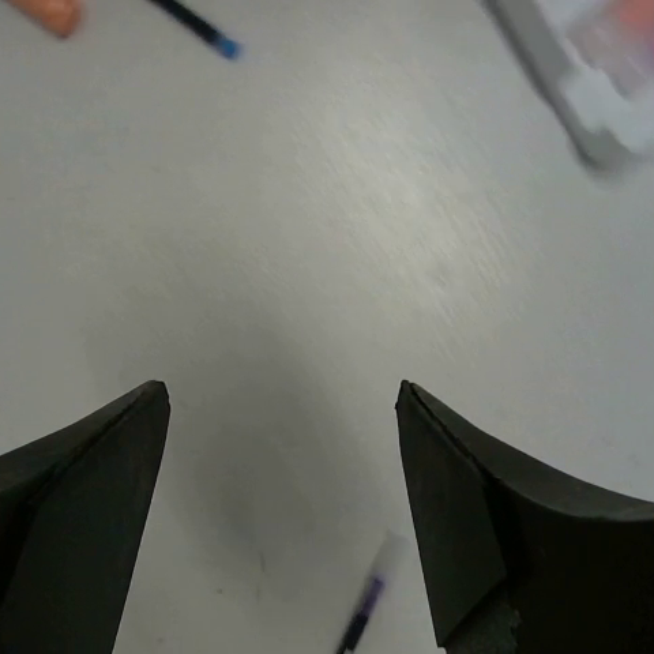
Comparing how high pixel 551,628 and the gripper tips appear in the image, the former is lower.
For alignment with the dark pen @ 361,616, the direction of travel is right.
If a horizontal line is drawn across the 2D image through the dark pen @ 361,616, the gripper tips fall above it.
